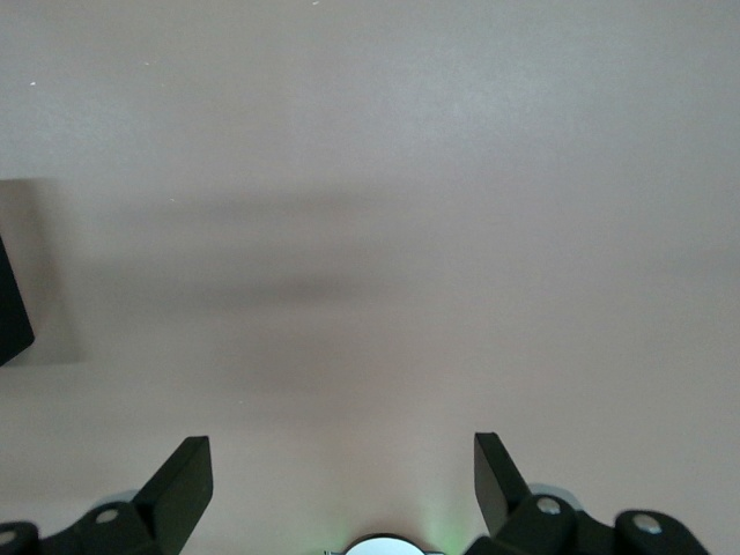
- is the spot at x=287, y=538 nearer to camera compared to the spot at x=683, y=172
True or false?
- false
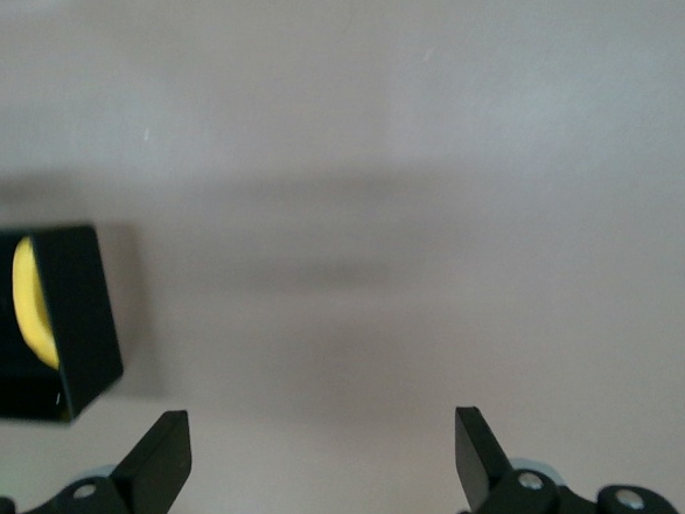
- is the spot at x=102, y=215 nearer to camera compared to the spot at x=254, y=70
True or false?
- false
